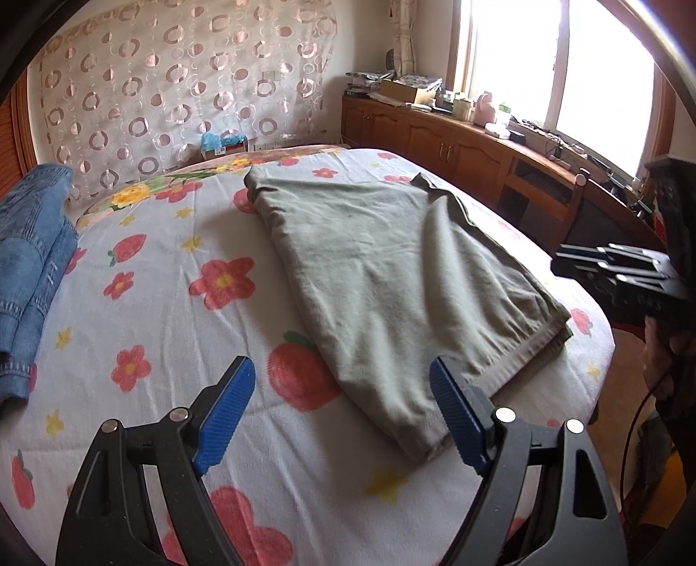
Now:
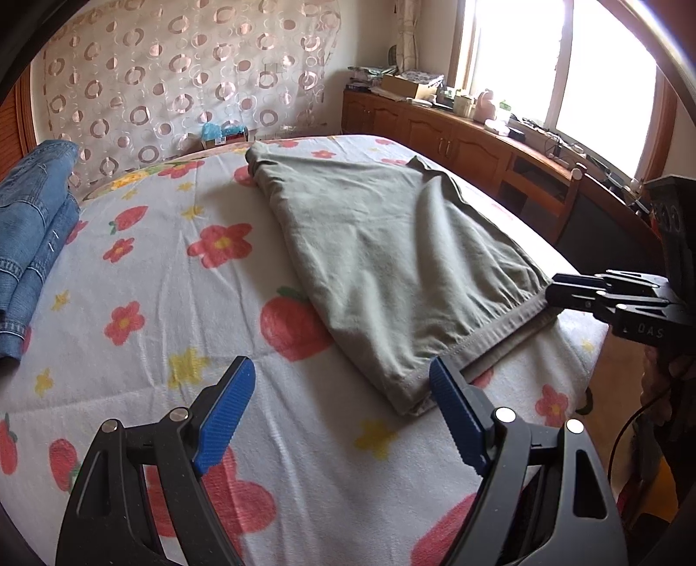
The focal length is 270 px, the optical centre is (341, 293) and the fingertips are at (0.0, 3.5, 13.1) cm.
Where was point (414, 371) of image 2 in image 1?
[425, 417]
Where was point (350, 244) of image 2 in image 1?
[357, 282]
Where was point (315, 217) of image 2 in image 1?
[319, 254]
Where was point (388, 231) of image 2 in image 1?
[395, 264]
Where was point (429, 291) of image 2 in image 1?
[439, 332]
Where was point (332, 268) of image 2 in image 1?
[339, 313]
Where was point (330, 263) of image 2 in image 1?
[337, 306]
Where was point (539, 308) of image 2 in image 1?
[548, 338]
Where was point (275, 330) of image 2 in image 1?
[283, 379]
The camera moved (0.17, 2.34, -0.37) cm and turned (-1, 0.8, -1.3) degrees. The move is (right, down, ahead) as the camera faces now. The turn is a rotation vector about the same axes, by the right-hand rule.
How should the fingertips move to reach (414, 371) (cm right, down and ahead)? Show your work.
In image 1: (425, 417)
Lens distortion: too large to triangulate
Depth by eye: about 12.0 cm
Right of the camera: about 3.4 cm
Down from the camera: about 3.7 cm
Offset = (right, down, depth) - fingertips = (3.4, 3.7, 12.0) - (0.0, 3.5, 13.1) = (3.4, 0.2, -1.1) cm
Is that point where the fingertips would close? maybe
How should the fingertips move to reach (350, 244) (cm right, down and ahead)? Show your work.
In image 1: (357, 282)
Lens distortion: small
Corrected for the turn = (357, 282) rotated by (1, -0.8, 1.3) degrees = (354, 278)
Disparity in y = 278 - 244 = 34 px
Pixels from centre = 278 - 293 = -15 px
Depth = (focal length * move down - pixels from centre * move ahead) / disparity = (270 * 2.34 - (-15) * (-0.37)) / 34 = (631.8 - 5.55) / 34 = 626.25 / 34 = 18.4 cm
Right of the camera = (x - centre x) * depth / focal length = (350 - 341) * 18.4 / 270 = 0.6 cm
Down from the camera = (y - centre y) * depth / focal length = (244 - 293) * 18.4 / 270 = -3.3 cm
Offset = (right, down, depth) - fingertips = (0.6, -3.3, 18.4) - (0.0, 3.5, 13.1) = (0.6, -6.8, 5.3) cm
Is that point where the fingertips would close? no
